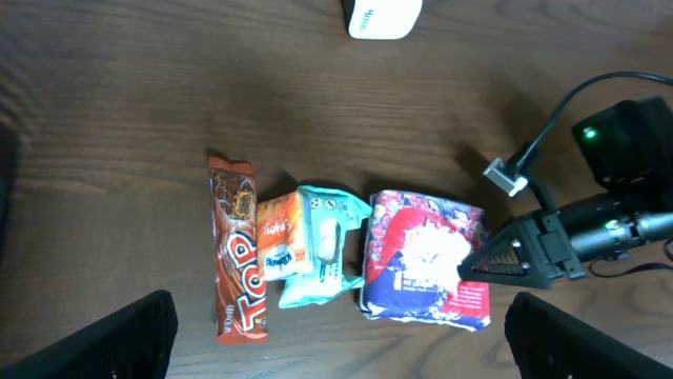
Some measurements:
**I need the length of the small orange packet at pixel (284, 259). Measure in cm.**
7.3 centimetres

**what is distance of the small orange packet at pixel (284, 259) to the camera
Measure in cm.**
30.4 centimetres

